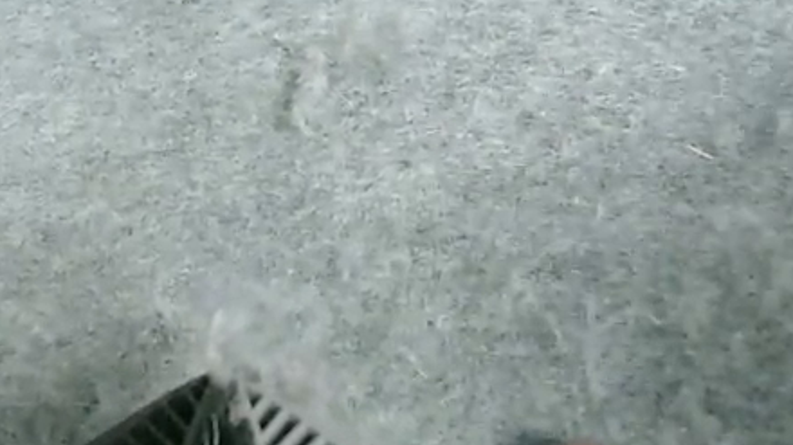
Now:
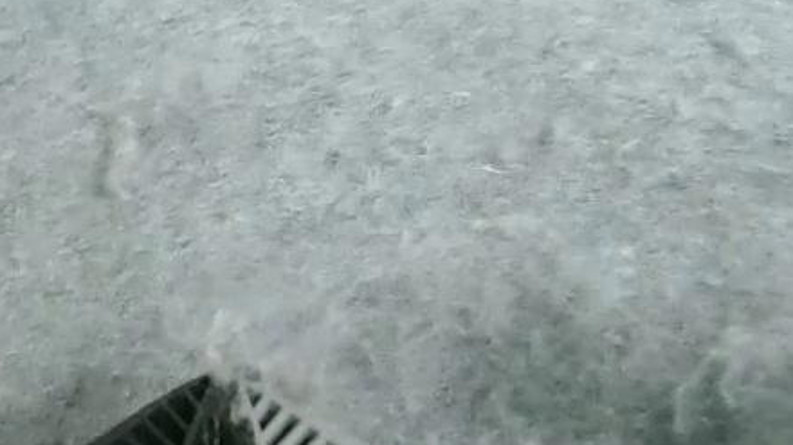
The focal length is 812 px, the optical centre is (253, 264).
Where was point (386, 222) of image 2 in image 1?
[580, 193]
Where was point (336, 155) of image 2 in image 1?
[530, 117]
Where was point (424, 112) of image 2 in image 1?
[631, 83]
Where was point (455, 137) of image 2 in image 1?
[664, 114]
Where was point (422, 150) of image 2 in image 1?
[626, 123]
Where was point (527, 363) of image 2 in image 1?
[724, 364]
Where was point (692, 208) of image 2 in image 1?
out of view
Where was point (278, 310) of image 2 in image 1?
[457, 270]
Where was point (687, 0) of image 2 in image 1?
out of view
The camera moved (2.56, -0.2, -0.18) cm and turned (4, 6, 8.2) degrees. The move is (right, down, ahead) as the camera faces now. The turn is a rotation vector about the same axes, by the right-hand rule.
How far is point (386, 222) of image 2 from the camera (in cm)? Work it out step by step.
Same point in image 1: (580, 193)
Lens distortion: small
With the camera's turn undone = (580, 193) rotated by (-4, -6, -8.2) degrees = (475, 213)
Shift in x = 475 - 386 = 89 px
Pixels from centre = 475 - 253 = 222 px
Depth = (focal length · move right - pixels from centre · move ahead) / shift = (812 · 2.56 - 222 · (-0.18)) / 89 = (2078.72 - (-39.96)) / 89 = 2118.68 / 89 = 23.8 cm
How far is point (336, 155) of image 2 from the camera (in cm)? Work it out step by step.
Same point in image 1: (530, 117)
Lens distortion: small
With the camera's turn undone = (530, 117) rotated by (-4, -6, -8.2) degrees = (417, 148)
Shift in x = 417 - 336 = 81 px
Pixels from centre = 417 - 253 = 164 px
Depth = (focal length · move right - pixels from centre · move ahead) / shift = (812 · 2.56 - 164 · (-0.18)) / 81 = (2078.72 - (-29.52)) / 81 = 2108.24 / 81 = 26.0 cm
